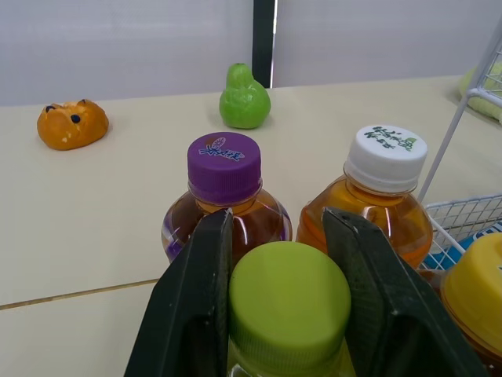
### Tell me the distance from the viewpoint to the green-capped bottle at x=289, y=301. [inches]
2.8

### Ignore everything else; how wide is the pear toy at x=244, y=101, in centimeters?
7.0

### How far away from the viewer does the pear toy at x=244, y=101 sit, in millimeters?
422

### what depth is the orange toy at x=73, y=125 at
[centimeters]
38.7

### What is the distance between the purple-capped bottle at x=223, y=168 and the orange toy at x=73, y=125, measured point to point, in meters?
0.358

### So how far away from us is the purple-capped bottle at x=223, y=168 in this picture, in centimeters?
11.2

